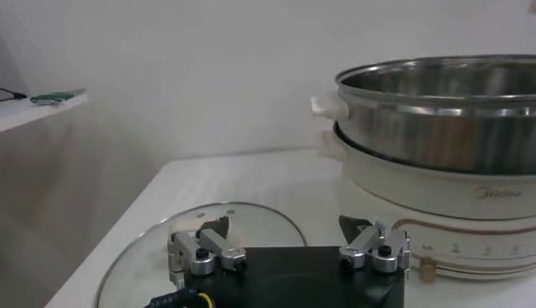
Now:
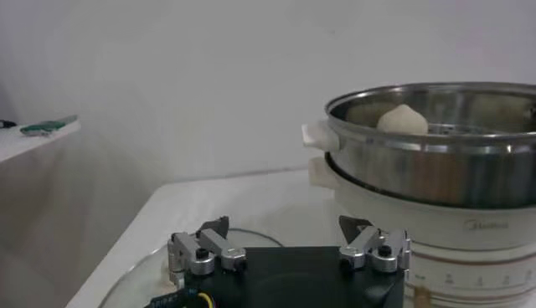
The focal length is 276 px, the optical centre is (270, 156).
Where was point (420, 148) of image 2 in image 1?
[432, 112]
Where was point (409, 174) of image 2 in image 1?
[420, 140]
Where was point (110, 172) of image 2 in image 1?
[118, 148]
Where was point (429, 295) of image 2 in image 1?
[434, 264]
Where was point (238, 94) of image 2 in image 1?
[246, 70]
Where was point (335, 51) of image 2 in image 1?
[346, 26]
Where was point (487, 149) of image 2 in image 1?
[504, 112]
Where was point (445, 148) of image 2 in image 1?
[459, 111]
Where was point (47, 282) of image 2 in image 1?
[58, 254]
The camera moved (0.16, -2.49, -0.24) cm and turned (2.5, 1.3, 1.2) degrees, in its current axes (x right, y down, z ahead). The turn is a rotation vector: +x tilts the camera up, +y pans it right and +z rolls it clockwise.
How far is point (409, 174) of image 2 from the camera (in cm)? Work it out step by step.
In image 1: (420, 140)
Lens distortion: small
Without the rotation = (420, 140) rotated by (-2.5, -1.3, -1.2) degrees = (411, 149)
Disparity in y = 149 − 174 = -25 px
Pixels from centre = 149 − 156 = -7 px
Depth = (focal length × move down − pixels from centre × move ahead) ÷ disparity = (276 × (-2.49) − (-7) × (-0.24)) ÷ (-25) = (-687.24 − 1.68) ÷ (-25) = -688.92 ÷ (-25) = 27.6 cm
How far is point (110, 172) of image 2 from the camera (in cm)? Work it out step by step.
In image 1: (118, 148)
Lens distortion: small
Without the rotation = (118, 148) rotated by (-2.5, -1.3, -1.2) degrees = (110, 163)
Disparity in y = 163 − 172 = -9 px, too small to triangulate
Depth ≈ 72.6 cm
